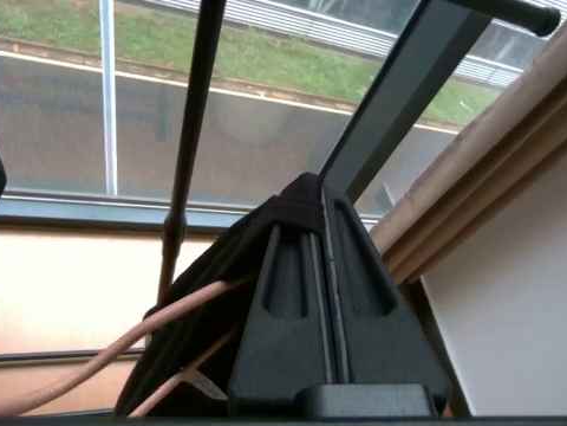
the surface at (93, 301)–the surface at (372, 121) distance = 934 millimeters
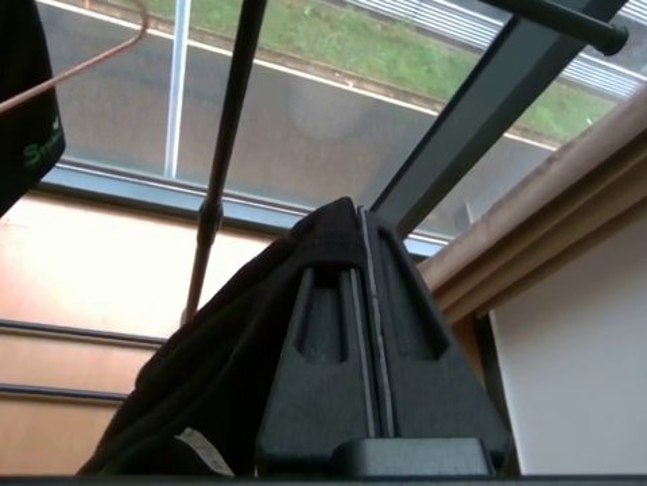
the surface at (500, 54)–the surface at (545, 438) distance = 978 millimeters
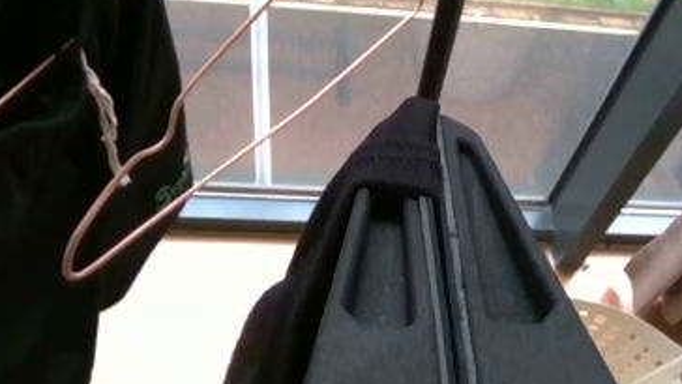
the surface at (313, 19)–the surface at (679, 105) distance = 664 millimeters
